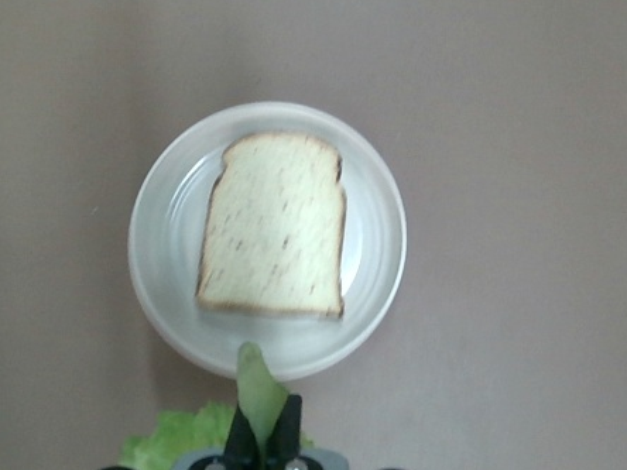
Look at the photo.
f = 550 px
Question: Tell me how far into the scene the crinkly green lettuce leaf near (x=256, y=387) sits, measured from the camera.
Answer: Roughly 15.5 cm

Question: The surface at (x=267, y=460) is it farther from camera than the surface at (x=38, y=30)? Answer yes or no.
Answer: No

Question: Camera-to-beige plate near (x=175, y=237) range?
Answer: Roughly 40.4 cm

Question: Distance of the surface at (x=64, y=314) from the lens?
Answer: Roughly 40.8 cm

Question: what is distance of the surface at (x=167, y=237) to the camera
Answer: Roughly 40.2 cm

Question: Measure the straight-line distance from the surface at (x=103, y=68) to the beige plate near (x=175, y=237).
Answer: Roughly 15.4 cm

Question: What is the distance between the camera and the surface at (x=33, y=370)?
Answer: Roughly 40.2 cm

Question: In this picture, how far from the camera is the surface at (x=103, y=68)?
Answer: Roughly 43.3 cm

